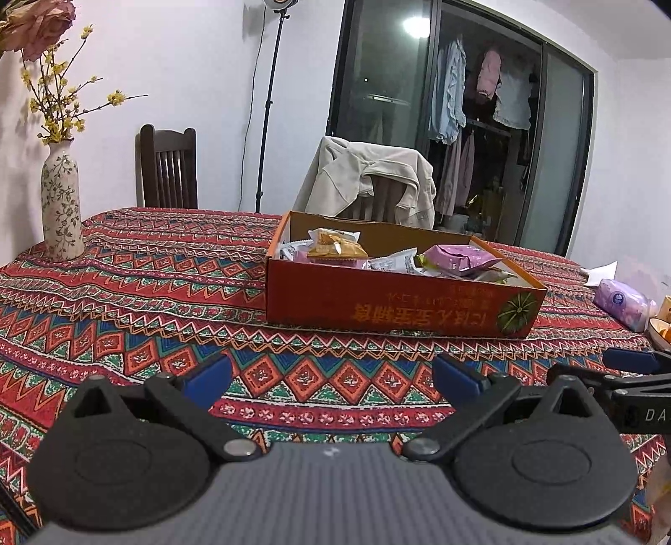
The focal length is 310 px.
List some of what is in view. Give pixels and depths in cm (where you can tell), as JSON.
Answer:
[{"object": "pink packet", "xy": [457, 258], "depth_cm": 34.5}, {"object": "jacket", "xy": [336, 175], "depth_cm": 122.1}, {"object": "orange-brown packet", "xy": [336, 247], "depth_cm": 33.2}, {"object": "flower vase", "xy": [61, 206]}, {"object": "purple tissue pack", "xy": [625, 302]}, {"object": "bowl", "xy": [658, 327]}]

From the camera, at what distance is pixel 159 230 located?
21.67 inches

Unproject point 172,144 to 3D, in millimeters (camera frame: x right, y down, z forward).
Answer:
(-551, -461, 904)

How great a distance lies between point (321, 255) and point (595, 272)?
784mm

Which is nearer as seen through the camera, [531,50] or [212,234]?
[212,234]

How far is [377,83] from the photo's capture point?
184.7 centimetres

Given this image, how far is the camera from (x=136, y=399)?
0.08m

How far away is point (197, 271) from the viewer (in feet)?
1.33

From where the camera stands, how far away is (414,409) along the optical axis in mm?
226

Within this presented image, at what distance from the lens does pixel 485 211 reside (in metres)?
3.75

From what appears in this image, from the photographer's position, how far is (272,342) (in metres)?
0.29

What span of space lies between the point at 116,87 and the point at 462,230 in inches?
153.98

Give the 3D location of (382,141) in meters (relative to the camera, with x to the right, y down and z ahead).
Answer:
(0.346, -0.961, 2.033)

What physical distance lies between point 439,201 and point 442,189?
0.14 metres

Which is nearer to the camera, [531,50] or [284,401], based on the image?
[284,401]

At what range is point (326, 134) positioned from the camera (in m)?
1.87

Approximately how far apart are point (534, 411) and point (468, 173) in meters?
3.53

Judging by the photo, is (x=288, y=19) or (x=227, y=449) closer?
(x=227, y=449)
